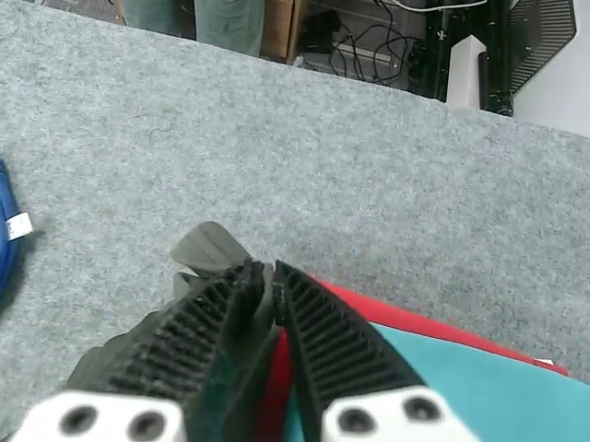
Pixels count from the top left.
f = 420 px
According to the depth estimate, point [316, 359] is 4 inches from the camera.
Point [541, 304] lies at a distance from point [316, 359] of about 10 inches.
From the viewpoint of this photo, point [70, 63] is 13 inches away.
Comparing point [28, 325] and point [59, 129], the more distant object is point [59, 129].
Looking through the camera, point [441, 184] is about 12 inches away.
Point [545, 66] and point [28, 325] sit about 41 inches from each other.
